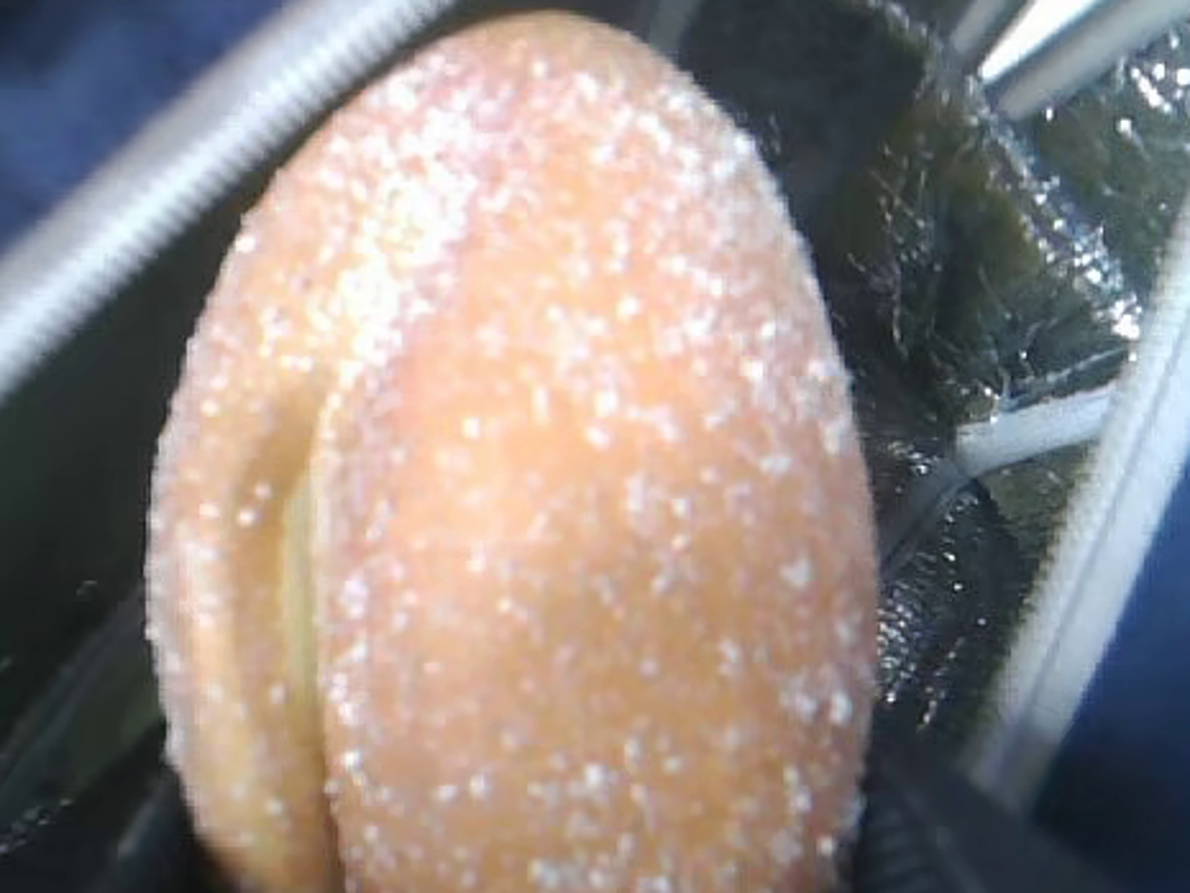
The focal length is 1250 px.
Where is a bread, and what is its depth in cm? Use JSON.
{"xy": [528, 566], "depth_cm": 7.5}
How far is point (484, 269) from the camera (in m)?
0.08
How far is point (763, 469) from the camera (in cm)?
8.0
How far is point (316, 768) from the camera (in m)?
0.09
